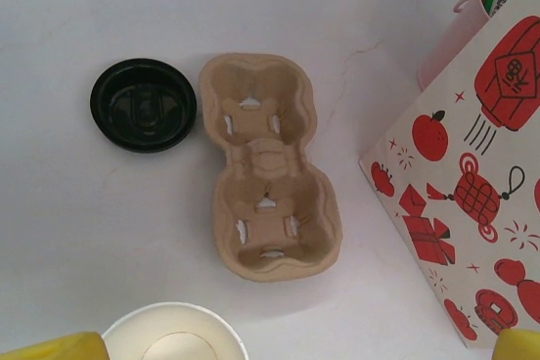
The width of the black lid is 8.9 centimeters.
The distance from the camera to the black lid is 35.9 centimeters.
